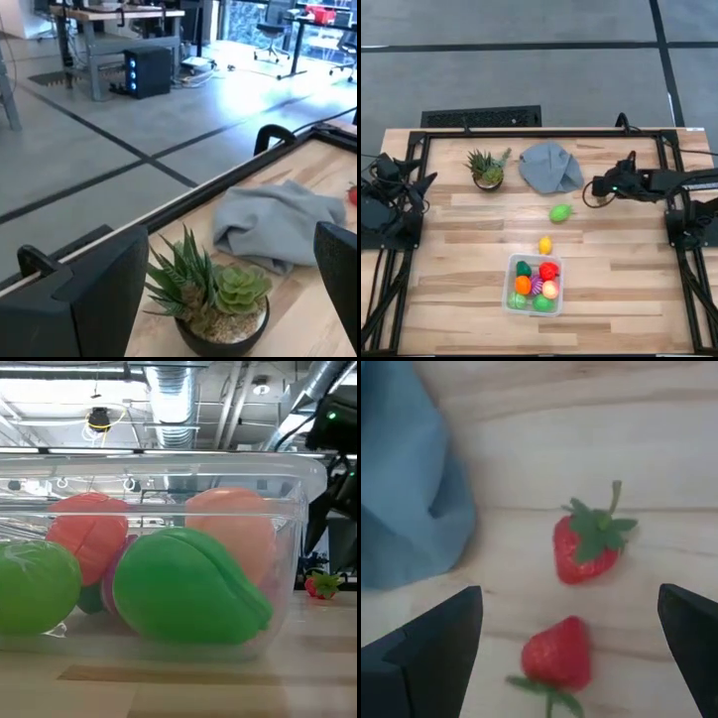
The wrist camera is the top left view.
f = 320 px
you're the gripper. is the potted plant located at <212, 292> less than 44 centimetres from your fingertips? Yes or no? yes
